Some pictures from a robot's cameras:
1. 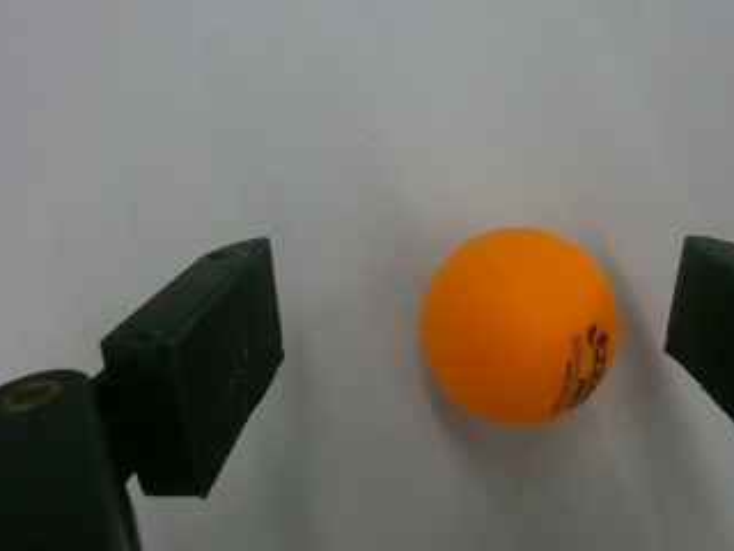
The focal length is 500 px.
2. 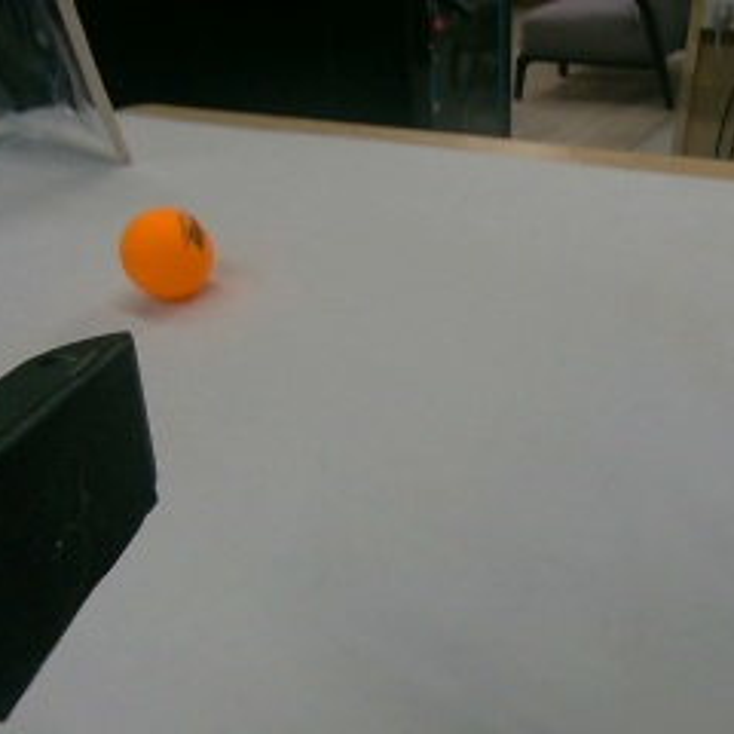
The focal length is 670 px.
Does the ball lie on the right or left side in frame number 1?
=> right
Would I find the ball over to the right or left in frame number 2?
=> left
